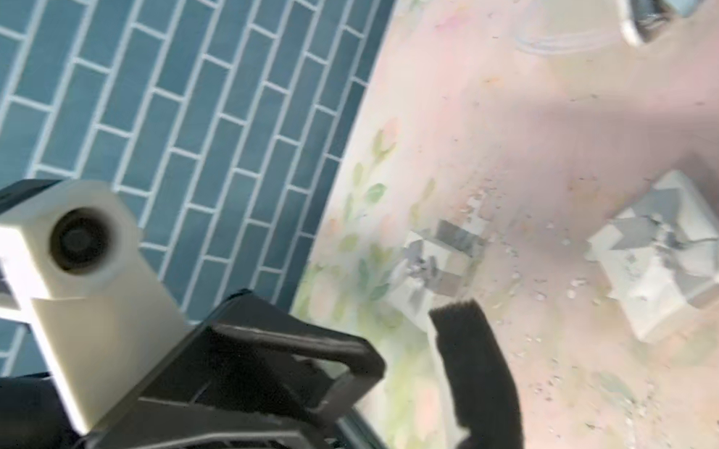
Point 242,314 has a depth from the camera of 21.3 cm.
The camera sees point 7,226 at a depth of 17.6 cm.
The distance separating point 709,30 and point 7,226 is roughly 40.1 cm.
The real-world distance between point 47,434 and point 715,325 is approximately 33.8 cm.
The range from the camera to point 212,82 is 72.2 cm.
